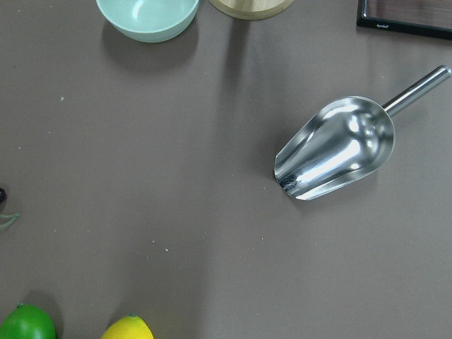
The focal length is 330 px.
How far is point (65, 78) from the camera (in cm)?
44.6
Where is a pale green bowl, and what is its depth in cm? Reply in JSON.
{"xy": [145, 20], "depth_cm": 46.0}
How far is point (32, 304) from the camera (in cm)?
38.8
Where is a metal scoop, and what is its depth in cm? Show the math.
Location: (344, 144)
Opposite edges: (348, 97), (383, 162)
Span in pixels = √((383 − 348)² + (162 − 97)²) = 74 px
True span ≈ 8.8 cm
Depth = focal length × true span / span in pixels = 330 × 8.8 / 74 = 39.2 cm
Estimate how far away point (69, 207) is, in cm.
41.0
